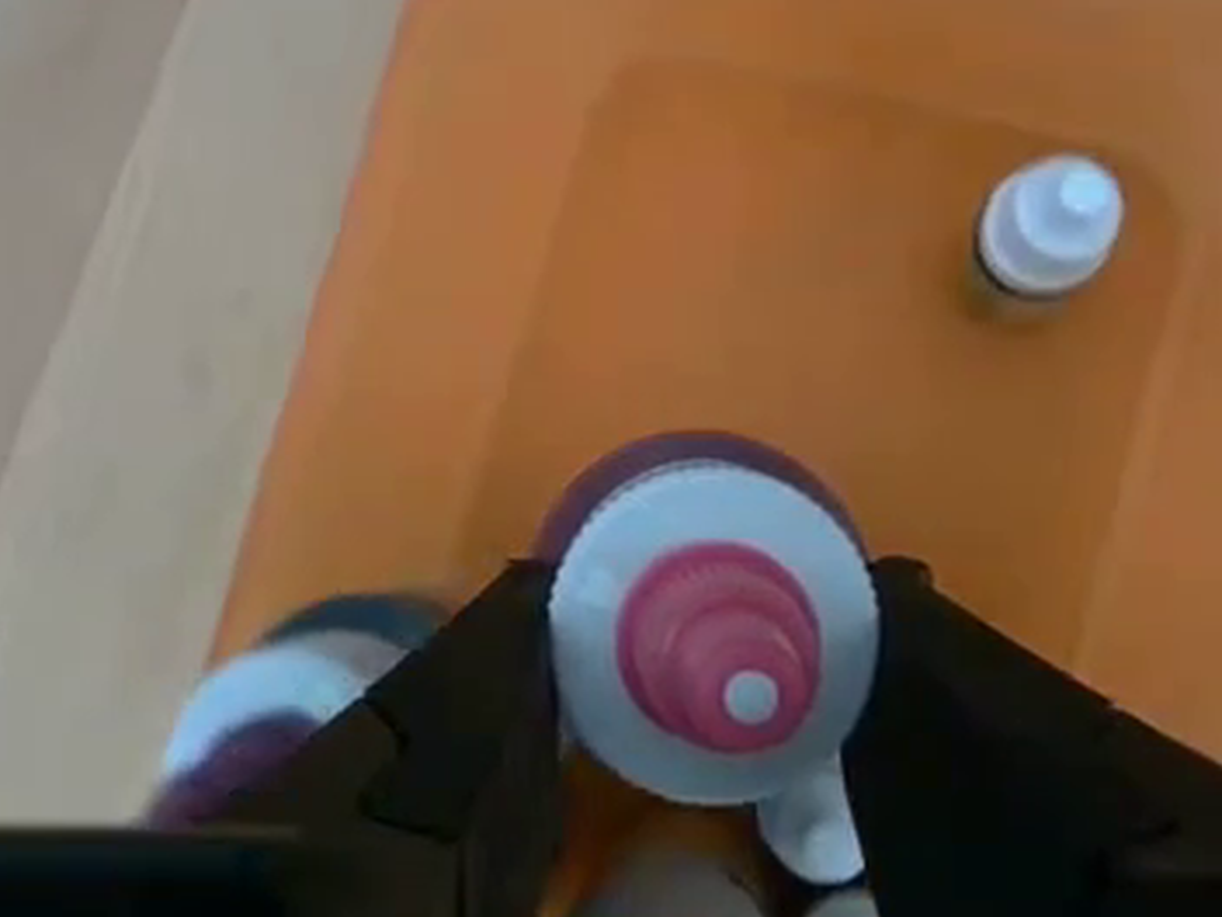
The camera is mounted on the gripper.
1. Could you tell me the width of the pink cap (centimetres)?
Roughly 1.6 centimeters.
